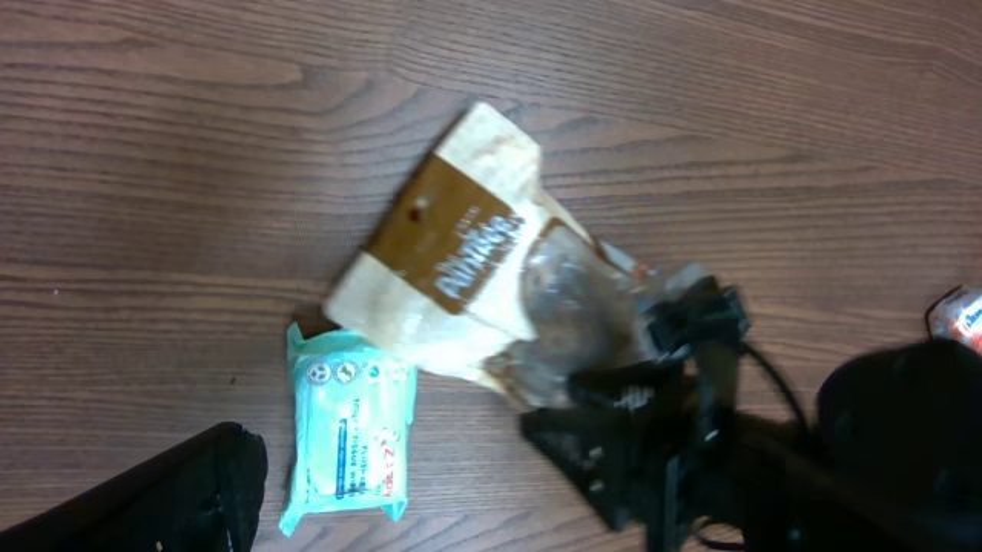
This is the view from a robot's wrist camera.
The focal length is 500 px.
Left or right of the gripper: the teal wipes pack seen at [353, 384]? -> Going by the photo, left.
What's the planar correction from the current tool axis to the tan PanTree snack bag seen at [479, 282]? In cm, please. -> The alignment correction needed for the tan PanTree snack bag seen at [479, 282] in gripper coordinates is 0.8 cm left and 6.5 cm down.
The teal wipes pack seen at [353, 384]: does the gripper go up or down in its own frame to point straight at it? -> To aim directly at the teal wipes pack seen at [353, 384], the end effector must shift, in its own frame, down.
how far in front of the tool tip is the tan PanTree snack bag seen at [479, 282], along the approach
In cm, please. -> Roughly 20.2 cm ahead of the tips.
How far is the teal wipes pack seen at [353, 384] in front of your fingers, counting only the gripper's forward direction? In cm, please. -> The teal wipes pack seen at [353, 384]: 16.3 cm.
